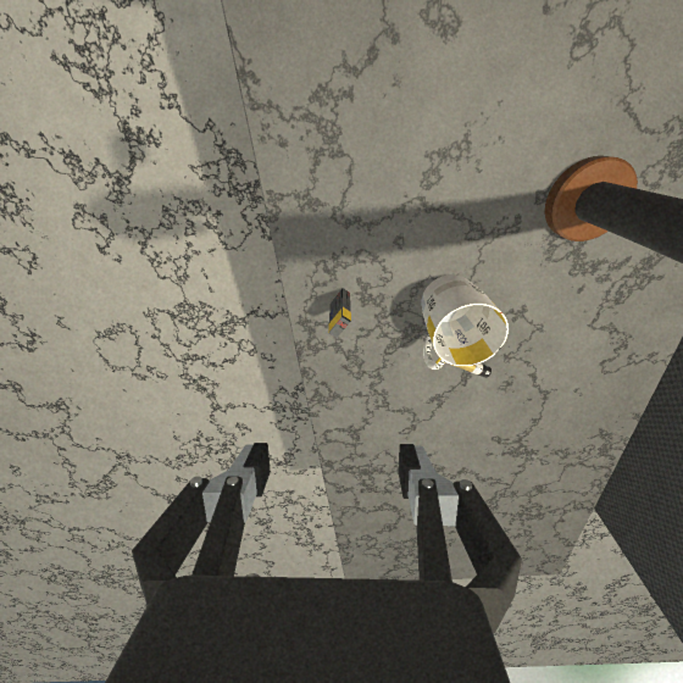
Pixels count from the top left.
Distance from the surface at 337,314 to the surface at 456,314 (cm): 18.0 cm
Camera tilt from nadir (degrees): 33 degrees
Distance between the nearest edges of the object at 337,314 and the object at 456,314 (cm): 9.4 cm
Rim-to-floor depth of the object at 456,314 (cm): 9.6 cm
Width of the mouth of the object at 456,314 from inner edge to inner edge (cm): 8.1 cm
